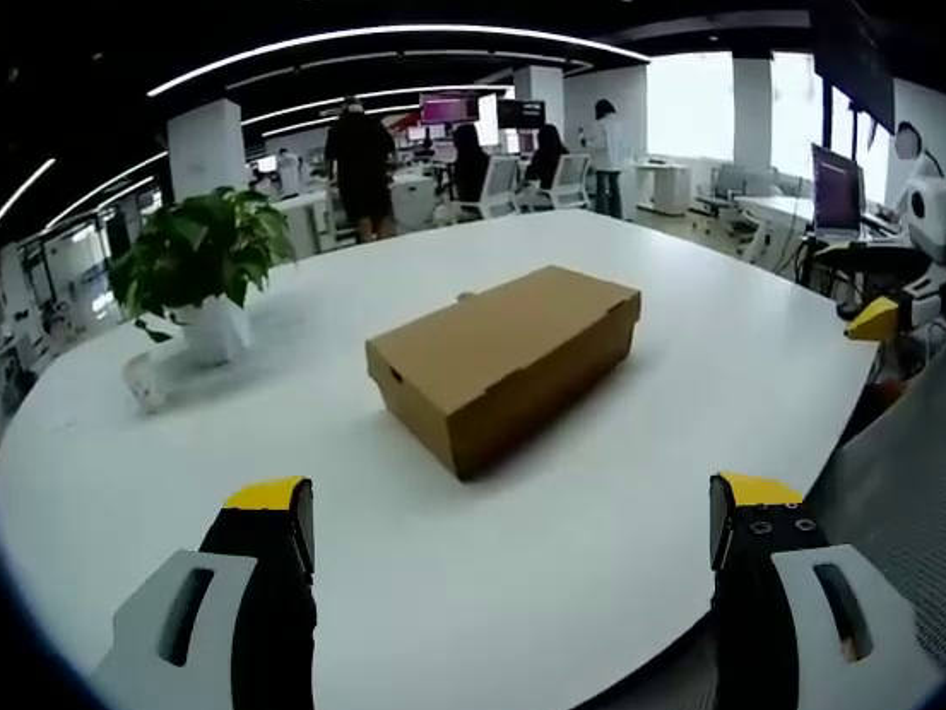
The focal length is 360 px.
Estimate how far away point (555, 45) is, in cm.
470.6
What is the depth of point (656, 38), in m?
3.971
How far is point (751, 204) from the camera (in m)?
1.907
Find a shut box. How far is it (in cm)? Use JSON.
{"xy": [505, 363], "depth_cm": 32.1}
